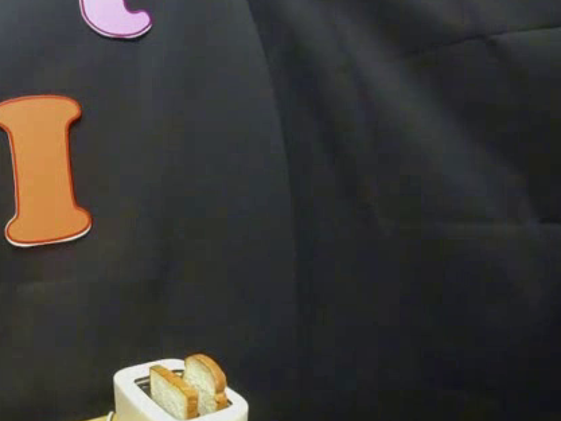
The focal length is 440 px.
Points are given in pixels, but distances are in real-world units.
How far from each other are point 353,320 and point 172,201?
46.2cm

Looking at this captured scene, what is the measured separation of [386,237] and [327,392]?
402 mm

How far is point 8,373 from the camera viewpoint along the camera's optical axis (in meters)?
0.603

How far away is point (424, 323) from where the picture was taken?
2.475 ft

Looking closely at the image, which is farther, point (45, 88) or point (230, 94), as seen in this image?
point (230, 94)

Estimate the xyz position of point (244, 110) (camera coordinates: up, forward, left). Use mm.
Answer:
(255, 971, 69)

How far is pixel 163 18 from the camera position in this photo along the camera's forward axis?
2.856 ft

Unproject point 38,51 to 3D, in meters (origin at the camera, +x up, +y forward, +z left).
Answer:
(0.362, 0.675, 0.418)

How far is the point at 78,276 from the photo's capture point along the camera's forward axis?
705 millimetres

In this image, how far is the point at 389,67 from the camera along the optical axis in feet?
2.563

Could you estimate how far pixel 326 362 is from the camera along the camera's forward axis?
0.903 metres

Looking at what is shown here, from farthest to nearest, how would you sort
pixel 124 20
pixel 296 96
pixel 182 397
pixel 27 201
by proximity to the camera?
1. pixel 296 96
2. pixel 124 20
3. pixel 27 201
4. pixel 182 397

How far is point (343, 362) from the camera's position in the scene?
2.870ft

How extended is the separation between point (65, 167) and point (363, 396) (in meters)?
0.790

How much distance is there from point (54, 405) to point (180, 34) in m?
0.941

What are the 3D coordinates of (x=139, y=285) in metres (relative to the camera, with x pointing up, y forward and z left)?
(-0.166, 0.787, 0.270)

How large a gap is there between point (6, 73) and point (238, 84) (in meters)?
0.515

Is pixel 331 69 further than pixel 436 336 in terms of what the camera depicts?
Yes

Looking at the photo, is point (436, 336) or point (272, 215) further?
point (272, 215)

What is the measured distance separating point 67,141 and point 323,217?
1.780 ft

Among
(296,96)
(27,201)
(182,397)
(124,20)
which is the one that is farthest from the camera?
(296,96)

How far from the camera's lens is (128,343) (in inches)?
30.19

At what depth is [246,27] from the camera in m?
1.007
